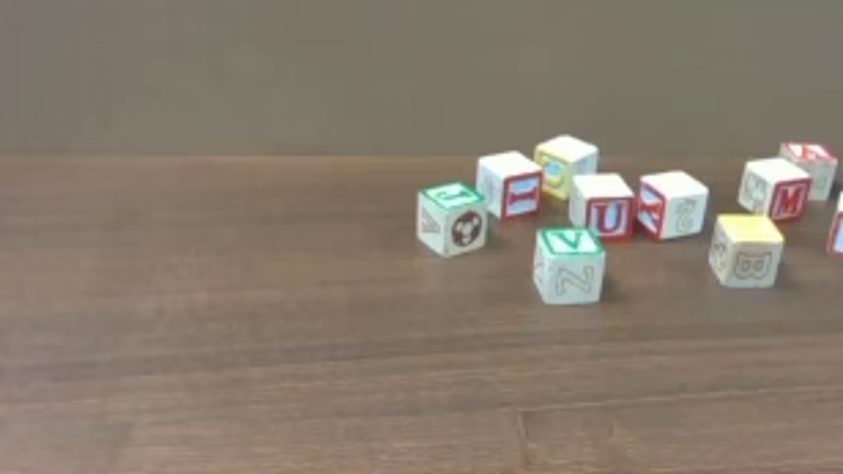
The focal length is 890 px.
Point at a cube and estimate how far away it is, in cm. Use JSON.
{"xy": [674, 198], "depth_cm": 52.7}
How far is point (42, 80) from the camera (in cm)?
58.2
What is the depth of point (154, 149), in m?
0.614
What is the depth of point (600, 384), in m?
0.412
